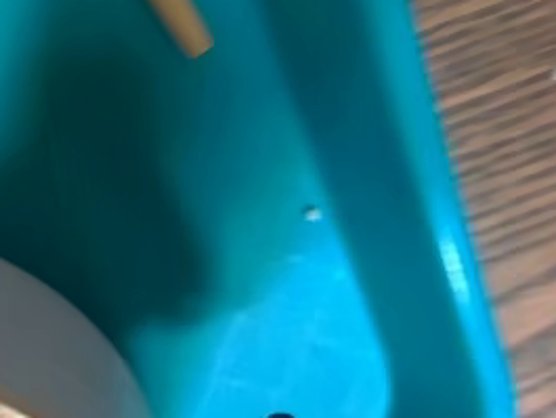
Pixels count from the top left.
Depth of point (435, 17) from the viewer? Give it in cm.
Roughly 10.5 cm from the viewpoint.
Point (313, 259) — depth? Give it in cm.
The depth is 11.3 cm.
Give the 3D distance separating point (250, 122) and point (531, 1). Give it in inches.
Roughly 1.8 in in a straight line.
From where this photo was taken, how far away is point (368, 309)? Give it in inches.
4.6 in or so.
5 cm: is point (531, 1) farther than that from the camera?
yes
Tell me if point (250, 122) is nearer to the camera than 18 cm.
yes
